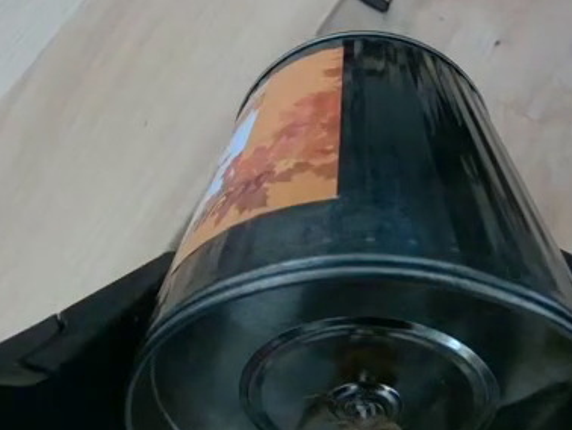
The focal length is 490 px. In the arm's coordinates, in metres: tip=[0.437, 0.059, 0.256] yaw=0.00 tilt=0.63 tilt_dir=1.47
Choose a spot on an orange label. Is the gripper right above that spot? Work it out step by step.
Orange label: pixel (289, 143)
Spot straight below the gripper: (351, 266)
Offset right in the image ≈ -0.015 m
Offset up in the image ≈ 0.019 m
Image right, in the arm's axes = (cos(yaw), sin(yaw)) = (cos(0.00), sin(0.00)) = (1.000, 0.000)
Image up, in the arm's axes = (-sin(yaw), cos(yaw)) = (0.000, 1.000)
Move = offset right * image right + offset up * image up = -0.015 * (1.000, 0.000) + 0.019 * (0.000, 1.000) = (-0.015, 0.019) m
Goal = tip + move = (0.437, 0.059) + (-0.015, 0.019) = (0.422, 0.078) m
Length of the move = sqrt((-0.015)^2 + 0.019^2) = 0.024 m
Lined up (within 0.02 m)? 0.024 >= 0.02, so no
